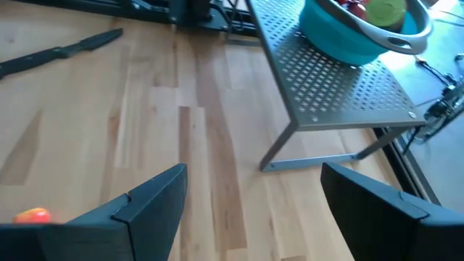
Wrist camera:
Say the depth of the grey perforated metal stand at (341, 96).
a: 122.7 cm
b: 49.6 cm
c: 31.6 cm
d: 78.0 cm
c
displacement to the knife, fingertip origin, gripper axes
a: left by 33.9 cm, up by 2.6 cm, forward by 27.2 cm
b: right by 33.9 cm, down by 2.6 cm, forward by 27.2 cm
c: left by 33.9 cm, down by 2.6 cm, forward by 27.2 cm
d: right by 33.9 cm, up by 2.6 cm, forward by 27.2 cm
a
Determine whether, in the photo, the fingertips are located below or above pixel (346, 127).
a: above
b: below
b
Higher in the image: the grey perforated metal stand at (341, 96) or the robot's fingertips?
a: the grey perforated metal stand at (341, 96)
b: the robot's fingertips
a
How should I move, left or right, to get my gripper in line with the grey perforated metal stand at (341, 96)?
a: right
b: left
a
